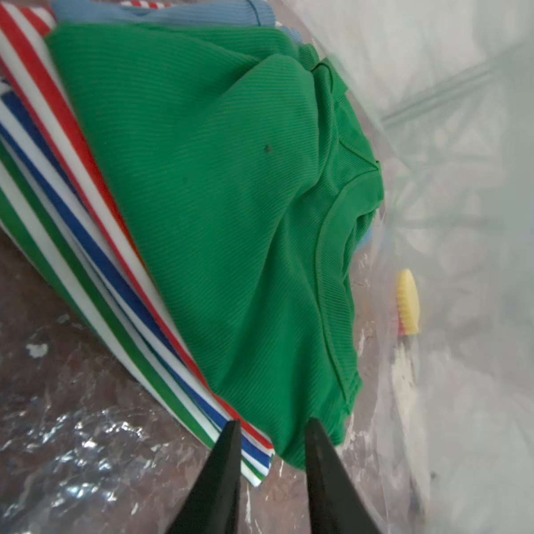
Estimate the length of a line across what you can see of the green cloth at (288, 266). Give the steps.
Physical span ≈ 17.7 cm
Endpoints: (175, 28), (353, 401)
Apparent span = √((353 − 175)² + (401 − 28)²) = 413 px
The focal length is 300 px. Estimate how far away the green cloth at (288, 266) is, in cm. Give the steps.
Distance from the camera = focal length × physical span ÷ apparent span = 300 × 17.7 ÷ 413 = 12.9 cm
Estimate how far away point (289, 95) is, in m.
0.15
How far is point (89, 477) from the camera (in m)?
0.11
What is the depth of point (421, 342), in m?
0.64
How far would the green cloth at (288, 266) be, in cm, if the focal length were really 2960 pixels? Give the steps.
Distance from the camera = focal length × physical span ÷ apparent span = 2960 × 17.7 ÷ 413 = 126.9 cm
